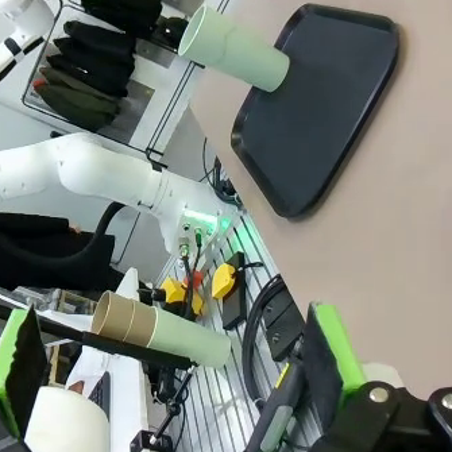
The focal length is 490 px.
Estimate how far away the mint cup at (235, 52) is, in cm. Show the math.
True size ≈ 7.2 cm
Edge pixels: (225, 73), (247, 30)
Apparent size = sqrt((247 - 225)^2 + (73 - 30)^2) = 48 px
Depth = focal length * true size / apparent size = 490 * 7.2 / 48 = 73.5 cm
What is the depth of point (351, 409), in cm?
9.7
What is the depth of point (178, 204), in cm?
107.0
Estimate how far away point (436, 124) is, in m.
0.384
